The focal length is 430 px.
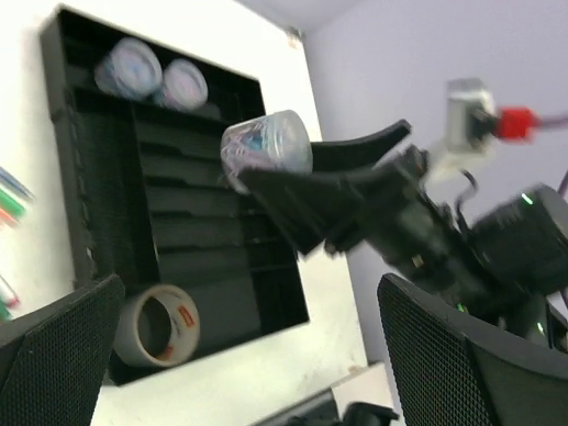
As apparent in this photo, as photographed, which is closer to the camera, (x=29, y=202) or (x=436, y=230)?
(x=436, y=230)

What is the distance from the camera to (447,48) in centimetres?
82.0

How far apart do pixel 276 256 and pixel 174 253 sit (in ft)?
0.583

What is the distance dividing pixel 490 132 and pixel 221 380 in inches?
16.50

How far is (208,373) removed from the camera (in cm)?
51.9

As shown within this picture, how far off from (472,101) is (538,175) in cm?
51.8

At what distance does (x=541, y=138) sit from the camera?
72.2 cm

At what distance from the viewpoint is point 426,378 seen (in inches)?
4.11

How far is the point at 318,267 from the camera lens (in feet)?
2.552

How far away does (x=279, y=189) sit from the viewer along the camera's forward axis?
33.1cm

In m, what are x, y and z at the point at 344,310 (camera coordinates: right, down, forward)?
(0.114, 0.185, 0.808)

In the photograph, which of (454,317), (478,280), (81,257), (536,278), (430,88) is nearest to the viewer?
(454,317)

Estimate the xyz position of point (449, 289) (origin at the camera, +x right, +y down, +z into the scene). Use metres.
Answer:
(0.131, 0.061, 0.341)

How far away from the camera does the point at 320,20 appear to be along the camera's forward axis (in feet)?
3.130

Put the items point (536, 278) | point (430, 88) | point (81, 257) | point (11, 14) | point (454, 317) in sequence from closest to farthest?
point (454, 317) < point (536, 278) < point (81, 257) < point (11, 14) < point (430, 88)

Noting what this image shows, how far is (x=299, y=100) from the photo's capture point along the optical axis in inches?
34.77

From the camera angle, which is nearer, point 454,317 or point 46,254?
point 454,317

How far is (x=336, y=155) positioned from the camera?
1.139 feet

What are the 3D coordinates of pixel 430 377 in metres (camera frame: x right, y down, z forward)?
(0.035, 0.040, 0.103)

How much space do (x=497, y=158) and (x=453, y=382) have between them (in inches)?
29.87

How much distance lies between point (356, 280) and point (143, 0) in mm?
625

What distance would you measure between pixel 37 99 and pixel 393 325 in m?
0.455

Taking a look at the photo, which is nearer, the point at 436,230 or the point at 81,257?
the point at 436,230
